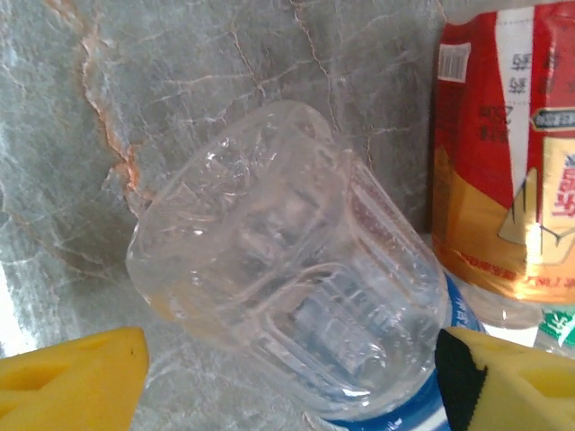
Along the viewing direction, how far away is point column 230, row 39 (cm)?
10.7 cm.
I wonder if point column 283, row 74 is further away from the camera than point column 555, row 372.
Yes.
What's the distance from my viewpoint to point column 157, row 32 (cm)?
9.9 cm.
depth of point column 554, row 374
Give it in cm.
6.9 cm.
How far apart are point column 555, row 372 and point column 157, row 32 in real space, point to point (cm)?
12.5 cm.
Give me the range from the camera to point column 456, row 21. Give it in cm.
13.6 cm.
